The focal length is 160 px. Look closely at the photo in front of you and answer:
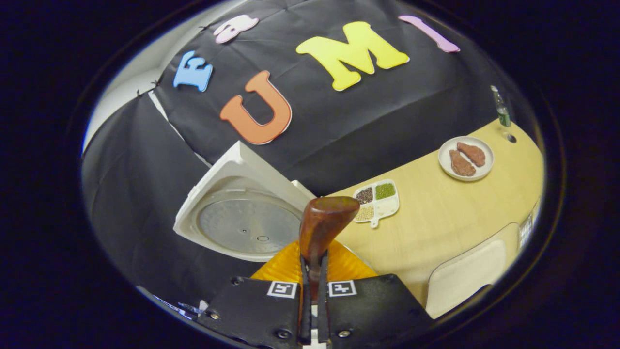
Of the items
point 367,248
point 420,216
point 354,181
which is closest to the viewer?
point 420,216

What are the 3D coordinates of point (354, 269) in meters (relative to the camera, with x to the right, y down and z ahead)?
(0.029, 0.070, 0.085)

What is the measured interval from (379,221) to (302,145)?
44.4 cm

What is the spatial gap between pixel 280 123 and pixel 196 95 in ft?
1.609

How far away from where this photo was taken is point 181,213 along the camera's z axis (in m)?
0.154

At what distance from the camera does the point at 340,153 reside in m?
0.627

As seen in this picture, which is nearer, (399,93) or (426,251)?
(426,251)

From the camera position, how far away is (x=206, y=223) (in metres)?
0.185

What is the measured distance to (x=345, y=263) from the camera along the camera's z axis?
3.67 inches

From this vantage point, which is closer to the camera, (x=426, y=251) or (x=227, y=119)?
(x=426, y=251)

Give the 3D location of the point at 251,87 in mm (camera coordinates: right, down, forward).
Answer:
(-251, -427, 515)

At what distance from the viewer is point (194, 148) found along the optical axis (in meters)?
0.628

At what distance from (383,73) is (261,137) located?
589 millimetres

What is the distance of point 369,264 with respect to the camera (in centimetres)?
32.0

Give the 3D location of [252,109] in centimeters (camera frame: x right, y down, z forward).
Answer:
(-25.1, -32.9, 57.3)

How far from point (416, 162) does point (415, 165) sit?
0.020 metres

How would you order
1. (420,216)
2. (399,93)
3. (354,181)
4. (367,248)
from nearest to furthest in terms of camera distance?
(420,216), (367,248), (399,93), (354,181)

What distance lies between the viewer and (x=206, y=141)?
62.5 cm

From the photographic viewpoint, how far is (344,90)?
19.04 inches

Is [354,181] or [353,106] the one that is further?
[354,181]

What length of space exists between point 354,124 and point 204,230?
23.09 inches

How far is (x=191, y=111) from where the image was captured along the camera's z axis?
1.688 ft

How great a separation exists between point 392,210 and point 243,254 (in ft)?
1.313
